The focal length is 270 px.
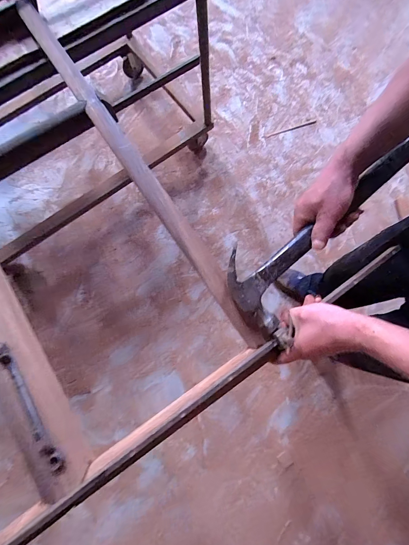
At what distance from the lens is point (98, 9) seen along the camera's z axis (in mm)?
588

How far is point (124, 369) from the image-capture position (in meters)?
1.133

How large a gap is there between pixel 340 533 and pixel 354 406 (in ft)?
1.399

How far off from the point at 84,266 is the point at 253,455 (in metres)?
1.016

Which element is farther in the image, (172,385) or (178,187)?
(178,187)

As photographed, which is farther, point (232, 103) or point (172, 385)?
point (232, 103)

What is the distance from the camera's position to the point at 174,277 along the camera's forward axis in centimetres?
120.0

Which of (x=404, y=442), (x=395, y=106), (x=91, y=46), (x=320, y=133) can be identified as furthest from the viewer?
(x=320, y=133)

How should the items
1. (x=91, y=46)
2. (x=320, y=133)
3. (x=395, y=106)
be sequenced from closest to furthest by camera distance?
(x=395, y=106), (x=91, y=46), (x=320, y=133)

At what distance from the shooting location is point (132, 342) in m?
1.151

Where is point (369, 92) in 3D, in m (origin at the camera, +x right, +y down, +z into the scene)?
(0.846, -0.932, 1.325)

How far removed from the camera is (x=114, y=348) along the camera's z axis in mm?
1149

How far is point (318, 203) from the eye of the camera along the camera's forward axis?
1.235 ft

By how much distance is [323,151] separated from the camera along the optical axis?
1.270m

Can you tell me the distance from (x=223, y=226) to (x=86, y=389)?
893 mm

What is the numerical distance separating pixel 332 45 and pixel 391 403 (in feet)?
5.837

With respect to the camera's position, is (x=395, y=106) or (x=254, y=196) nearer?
(x=395, y=106)

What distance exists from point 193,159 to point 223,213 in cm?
31.5

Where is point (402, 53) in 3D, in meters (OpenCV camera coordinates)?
(1.044, -1.162, 1.351)

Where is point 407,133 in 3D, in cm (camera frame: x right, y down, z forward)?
(27.2, -18.8, 35.1)

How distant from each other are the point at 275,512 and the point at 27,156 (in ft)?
4.485

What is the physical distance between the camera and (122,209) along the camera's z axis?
124.2 cm

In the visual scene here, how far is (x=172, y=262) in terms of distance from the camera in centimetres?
119.8
